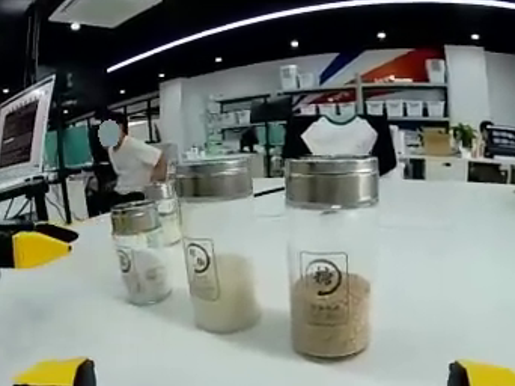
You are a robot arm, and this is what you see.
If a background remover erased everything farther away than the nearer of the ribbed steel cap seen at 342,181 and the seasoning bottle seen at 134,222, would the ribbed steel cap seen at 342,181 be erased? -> no
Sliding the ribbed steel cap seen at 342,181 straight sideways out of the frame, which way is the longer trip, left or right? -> left
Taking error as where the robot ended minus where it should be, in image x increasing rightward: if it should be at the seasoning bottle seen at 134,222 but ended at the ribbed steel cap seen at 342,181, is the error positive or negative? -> positive
